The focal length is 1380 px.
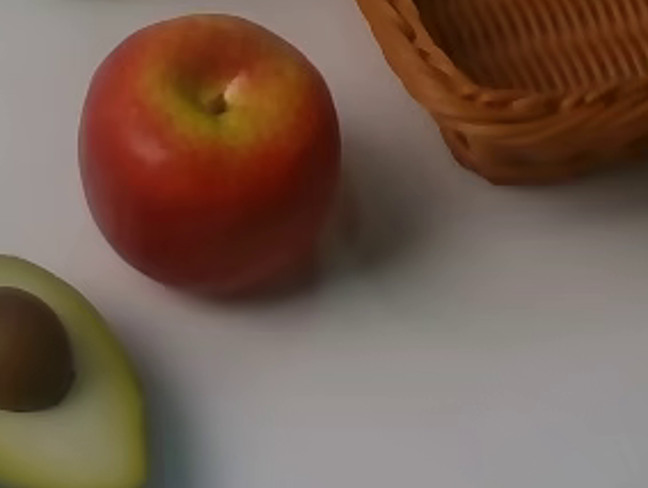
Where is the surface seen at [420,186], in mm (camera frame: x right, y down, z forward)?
(31, -19, 457)

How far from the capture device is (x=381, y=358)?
0.42 meters

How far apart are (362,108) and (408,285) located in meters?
0.07

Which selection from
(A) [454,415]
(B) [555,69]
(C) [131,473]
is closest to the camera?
(C) [131,473]

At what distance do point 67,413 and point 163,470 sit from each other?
42 mm

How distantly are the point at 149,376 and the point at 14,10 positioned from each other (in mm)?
158

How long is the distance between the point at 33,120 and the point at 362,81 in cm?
11.4

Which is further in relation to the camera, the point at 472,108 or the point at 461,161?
the point at 461,161

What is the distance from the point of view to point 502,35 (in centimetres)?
48.2

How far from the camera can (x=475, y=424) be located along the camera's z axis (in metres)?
0.41

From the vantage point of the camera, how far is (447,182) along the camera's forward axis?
1.507 feet

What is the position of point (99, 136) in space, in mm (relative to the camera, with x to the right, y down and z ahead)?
(-63, -30, 385)

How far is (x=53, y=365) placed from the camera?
361mm

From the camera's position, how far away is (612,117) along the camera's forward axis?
1.304 ft

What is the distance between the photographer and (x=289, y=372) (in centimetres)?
41.3

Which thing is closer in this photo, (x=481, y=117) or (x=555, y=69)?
(x=481, y=117)

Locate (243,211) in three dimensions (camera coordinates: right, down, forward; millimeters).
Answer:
(-22, -9, 377)

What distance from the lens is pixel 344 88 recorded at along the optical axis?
0.48 m

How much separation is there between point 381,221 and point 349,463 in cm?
8.6

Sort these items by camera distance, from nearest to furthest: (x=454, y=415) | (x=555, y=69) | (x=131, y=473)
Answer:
1. (x=131, y=473)
2. (x=454, y=415)
3. (x=555, y=69)

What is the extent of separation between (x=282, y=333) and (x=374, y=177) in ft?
0.22

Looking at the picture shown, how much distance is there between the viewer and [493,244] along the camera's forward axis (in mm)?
446

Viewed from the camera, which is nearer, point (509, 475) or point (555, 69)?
point (509, 475)
